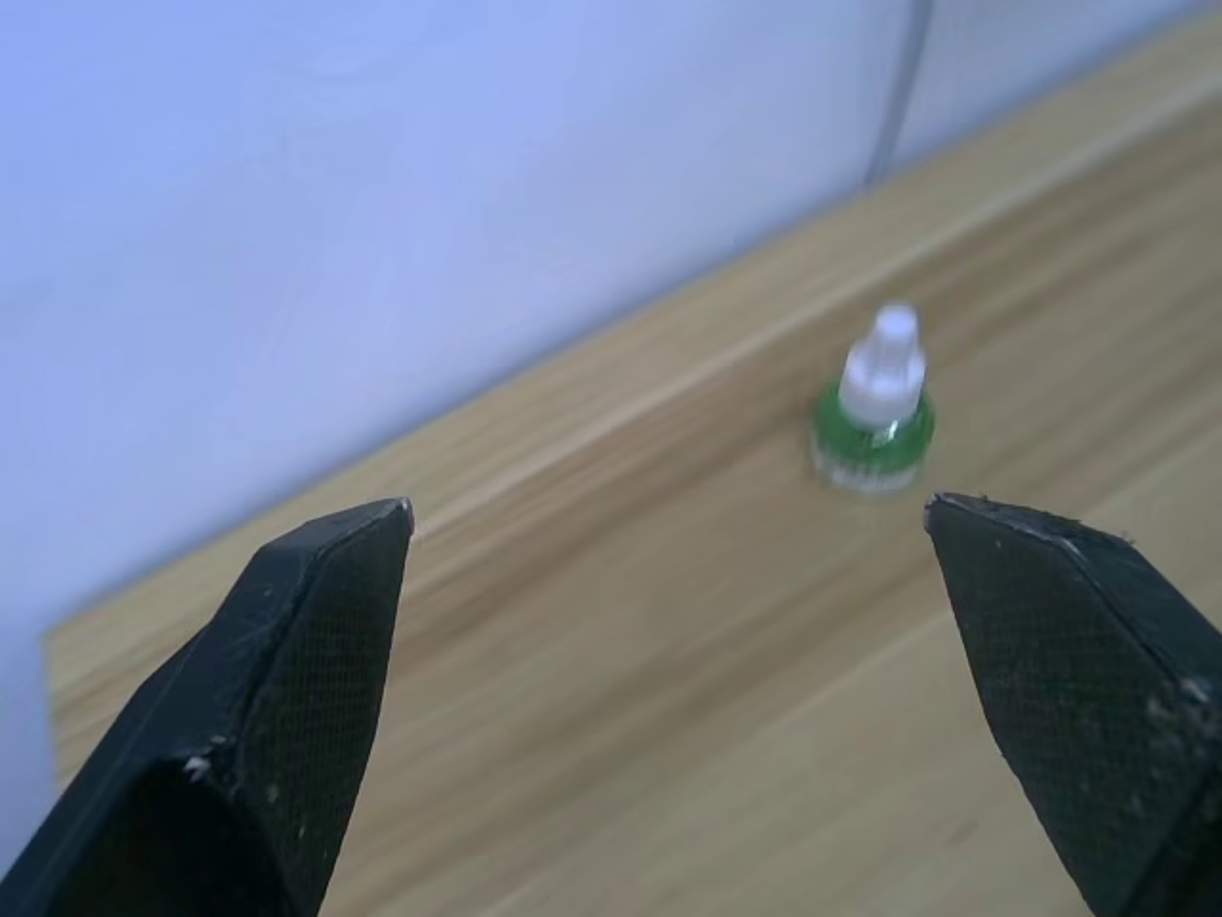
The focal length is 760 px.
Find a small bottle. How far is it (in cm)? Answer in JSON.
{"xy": [871, 438], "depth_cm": 27.5}
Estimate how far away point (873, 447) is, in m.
0.277
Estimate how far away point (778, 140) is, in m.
0.355
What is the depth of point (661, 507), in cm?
30.1
